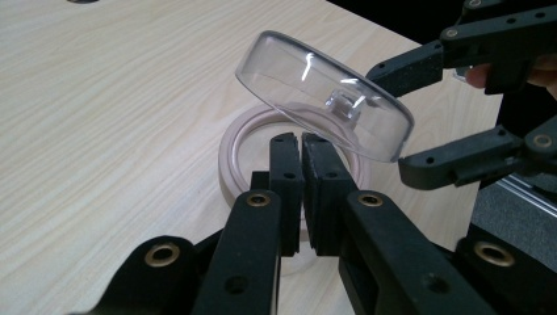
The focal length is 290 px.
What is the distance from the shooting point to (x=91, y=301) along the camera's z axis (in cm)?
17.9

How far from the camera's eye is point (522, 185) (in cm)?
118.5

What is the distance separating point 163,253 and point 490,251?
0.069m

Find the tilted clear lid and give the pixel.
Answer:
[322, 104]

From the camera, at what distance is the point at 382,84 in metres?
0.153

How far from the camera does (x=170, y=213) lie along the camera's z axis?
21.9 cm

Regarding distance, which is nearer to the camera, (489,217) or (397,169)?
(397,169)

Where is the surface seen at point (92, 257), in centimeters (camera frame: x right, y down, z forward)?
(-12.7, 6.8, 19.3)

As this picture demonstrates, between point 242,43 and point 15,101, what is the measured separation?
238 mm

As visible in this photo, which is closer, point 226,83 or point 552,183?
point 226,83

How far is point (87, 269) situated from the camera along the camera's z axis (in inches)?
7.43

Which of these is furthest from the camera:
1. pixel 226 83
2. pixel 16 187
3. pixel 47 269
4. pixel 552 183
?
pixel 552 183

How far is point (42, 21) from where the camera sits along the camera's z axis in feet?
1.079

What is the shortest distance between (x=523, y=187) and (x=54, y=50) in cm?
156.0

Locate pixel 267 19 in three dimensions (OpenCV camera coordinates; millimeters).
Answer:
(-15, -195, 400)

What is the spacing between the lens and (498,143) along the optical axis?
111mm

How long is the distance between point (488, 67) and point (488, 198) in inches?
48.09

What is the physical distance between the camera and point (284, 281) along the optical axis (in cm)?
20.2
